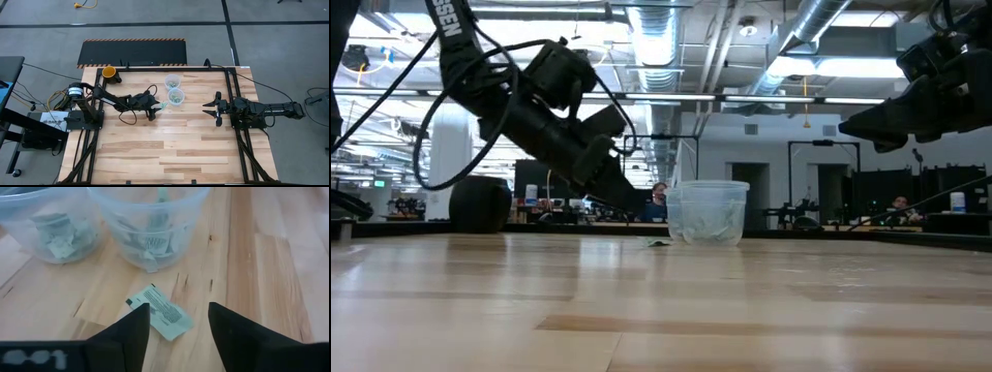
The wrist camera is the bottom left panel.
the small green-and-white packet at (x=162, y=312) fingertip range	5 centimetres
